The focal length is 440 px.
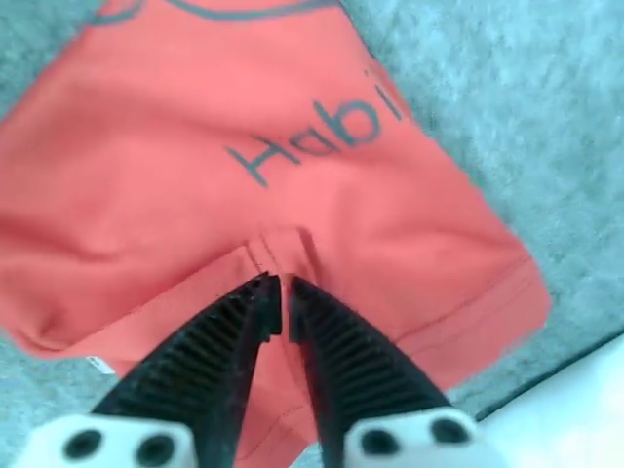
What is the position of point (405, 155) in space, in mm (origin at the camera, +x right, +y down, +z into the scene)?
(31, -23, 137)

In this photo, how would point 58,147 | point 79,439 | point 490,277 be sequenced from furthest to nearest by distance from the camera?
point 490,277
point 58,147
point 79,439

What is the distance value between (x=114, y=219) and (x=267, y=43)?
0.070 metres

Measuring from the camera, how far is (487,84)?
0.140 meters

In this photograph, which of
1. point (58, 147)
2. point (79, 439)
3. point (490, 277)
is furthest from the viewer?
point (490, 277)

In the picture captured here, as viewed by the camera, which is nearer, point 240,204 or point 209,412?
point 209,412

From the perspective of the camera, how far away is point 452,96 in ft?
0.466

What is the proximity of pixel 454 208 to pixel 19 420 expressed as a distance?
22.7 cm

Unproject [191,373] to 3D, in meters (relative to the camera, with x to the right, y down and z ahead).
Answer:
(-0.024, 0.030, 0.093)

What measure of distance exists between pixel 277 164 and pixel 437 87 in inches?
2.22

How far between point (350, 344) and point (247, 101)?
0.074 meters

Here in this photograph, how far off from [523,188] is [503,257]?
0.026 meters

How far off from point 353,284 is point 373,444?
77 mm

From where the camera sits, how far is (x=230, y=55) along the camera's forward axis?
0.124 metres

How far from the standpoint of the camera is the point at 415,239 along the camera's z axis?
0.145 metres

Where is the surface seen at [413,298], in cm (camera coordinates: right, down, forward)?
(3.7, 2.4, 15.3)

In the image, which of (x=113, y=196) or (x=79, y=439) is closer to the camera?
(x=79, y=439)

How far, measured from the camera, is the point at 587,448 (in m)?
0.181

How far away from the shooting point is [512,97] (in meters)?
0.142

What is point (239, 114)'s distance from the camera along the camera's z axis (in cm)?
12.9

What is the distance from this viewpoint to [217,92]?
4.97 inches

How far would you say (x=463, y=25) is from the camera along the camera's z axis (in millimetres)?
133
